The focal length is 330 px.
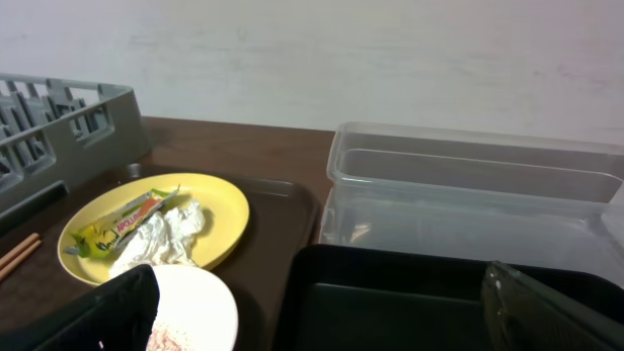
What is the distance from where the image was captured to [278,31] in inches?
21.38

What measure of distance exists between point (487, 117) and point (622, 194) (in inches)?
10.08

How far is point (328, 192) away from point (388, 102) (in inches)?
9.33

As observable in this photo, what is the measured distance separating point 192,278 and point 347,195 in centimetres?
19.3

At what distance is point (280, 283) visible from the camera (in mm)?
303

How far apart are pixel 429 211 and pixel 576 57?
0.373m

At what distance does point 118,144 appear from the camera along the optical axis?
463mm

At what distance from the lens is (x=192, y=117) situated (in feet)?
2.113

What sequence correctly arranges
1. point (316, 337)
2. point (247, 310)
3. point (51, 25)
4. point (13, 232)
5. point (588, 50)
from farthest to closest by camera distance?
1. point (51, 25)
2. point (588, 50)
3. point (13, 232)
4. point (247, 310)
5. point (316, 337)

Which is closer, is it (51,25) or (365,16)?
(365,16)

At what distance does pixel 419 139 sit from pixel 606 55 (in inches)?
14.91

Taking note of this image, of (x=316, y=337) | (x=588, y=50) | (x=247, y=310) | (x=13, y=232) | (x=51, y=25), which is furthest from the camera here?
(x=51, y=25)

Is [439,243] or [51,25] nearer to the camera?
[439,243]

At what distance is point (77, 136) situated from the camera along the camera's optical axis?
1.337 ft

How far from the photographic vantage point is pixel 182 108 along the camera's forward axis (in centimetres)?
63.7

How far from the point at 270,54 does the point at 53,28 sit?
41.0cm

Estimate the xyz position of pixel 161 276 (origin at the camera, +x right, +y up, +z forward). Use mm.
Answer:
(-117, -79, 257)

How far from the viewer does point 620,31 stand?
1.563ft

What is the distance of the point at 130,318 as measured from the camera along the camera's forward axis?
87 mm

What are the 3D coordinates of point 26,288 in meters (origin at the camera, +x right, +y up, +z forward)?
(-0.251, -0.100, 0.288)

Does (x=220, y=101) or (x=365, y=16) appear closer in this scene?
(x=365, y=16)

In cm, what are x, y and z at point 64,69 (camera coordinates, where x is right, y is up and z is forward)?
(-48.1, 20.7, 63.2)

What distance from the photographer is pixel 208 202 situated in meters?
0.393
